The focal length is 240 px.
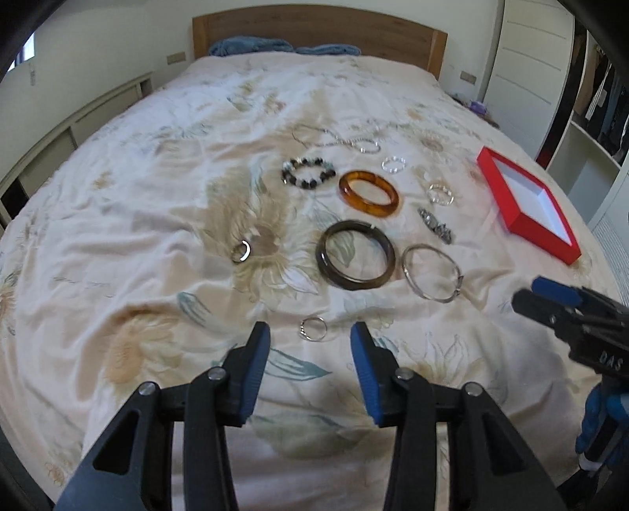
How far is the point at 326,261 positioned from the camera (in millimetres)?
213

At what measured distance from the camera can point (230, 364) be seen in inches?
3.25

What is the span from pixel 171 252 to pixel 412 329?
0.676 feet

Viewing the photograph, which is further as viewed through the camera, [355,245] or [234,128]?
[234,128]

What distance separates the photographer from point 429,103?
67.1 centimetres

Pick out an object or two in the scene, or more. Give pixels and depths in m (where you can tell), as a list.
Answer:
- dark bangle (355, 256)
- beaded bracelet (309, 173)
- flowered bedspread (157, 165): 0.269 m
- amber bangle (368, 193)
- small silver ring (313, 328)
- small open ring (241, 252)

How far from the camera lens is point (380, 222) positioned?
0.253 metres

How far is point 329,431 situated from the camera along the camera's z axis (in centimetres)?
11.3

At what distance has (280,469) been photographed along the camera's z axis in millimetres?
92

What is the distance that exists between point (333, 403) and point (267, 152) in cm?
29.9

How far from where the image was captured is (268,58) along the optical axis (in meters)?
0.961

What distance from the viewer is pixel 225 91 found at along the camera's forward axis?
559 mm

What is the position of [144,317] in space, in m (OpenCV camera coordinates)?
(-0.115, 0.037, 0.135)

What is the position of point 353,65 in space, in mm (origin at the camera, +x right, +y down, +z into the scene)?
(218, -1043, 934)

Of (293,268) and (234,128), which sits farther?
(234,128)

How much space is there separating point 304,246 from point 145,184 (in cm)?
22.8

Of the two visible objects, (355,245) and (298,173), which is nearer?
(355,245)

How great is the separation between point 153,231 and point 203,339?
12.9cm
